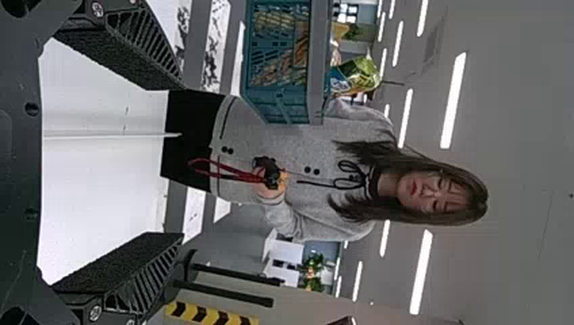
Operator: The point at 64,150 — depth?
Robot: 17.3 inches.
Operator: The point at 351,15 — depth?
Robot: 564.4 inches.
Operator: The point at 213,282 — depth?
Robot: 119.6 inches.
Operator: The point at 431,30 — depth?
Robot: 215.4 inches.
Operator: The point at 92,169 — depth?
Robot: 19.6 inches.
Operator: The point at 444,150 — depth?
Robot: 156.1 inches.
